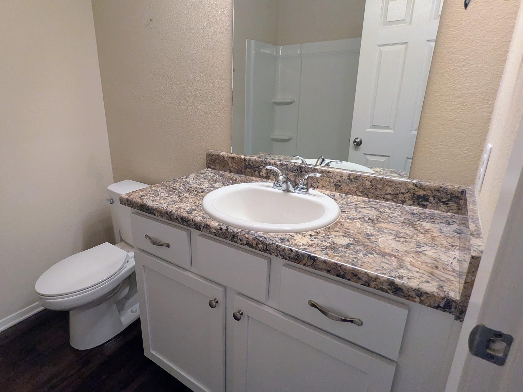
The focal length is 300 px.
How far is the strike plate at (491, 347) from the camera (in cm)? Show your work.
Edge pixels: (468, 336), (509, 351)
Real span ≈ 6.6 cm
Span in pixels = √((509 − 468)² + (351 − 336)²) = 44 px
Depth = focal length × real span / span in pixels = 300 × 6.6 / 44 = 45.0 cm
